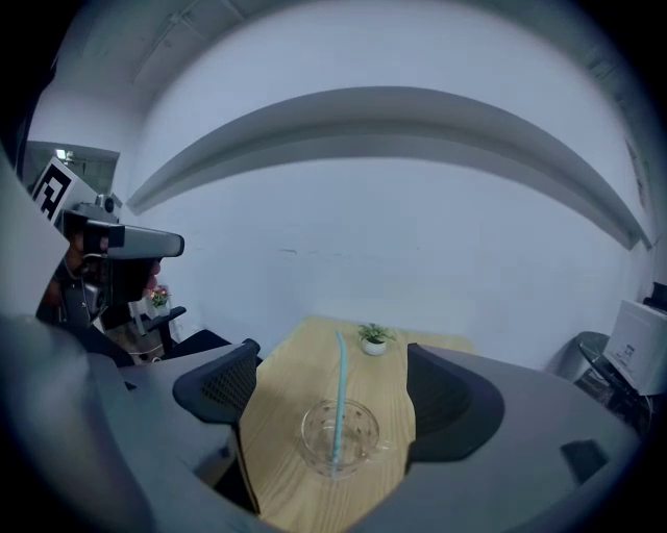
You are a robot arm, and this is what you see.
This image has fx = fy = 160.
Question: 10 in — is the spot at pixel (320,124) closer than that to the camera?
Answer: no

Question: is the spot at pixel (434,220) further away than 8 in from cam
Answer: yes

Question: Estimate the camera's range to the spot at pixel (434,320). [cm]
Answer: 48.7

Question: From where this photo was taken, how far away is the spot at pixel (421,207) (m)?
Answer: 0.458

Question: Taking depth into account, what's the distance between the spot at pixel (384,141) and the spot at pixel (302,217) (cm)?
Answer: 40.5

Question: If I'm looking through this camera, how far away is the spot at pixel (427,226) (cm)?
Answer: 46.0

